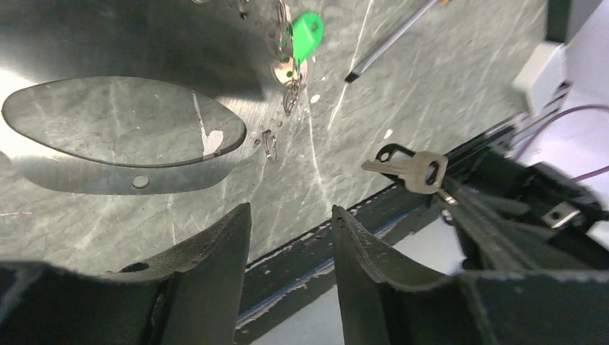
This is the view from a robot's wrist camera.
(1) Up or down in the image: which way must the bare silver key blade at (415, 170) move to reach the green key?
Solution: up
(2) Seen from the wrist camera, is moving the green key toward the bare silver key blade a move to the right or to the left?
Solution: right
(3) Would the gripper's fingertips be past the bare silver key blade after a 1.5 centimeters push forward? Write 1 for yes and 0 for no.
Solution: 0
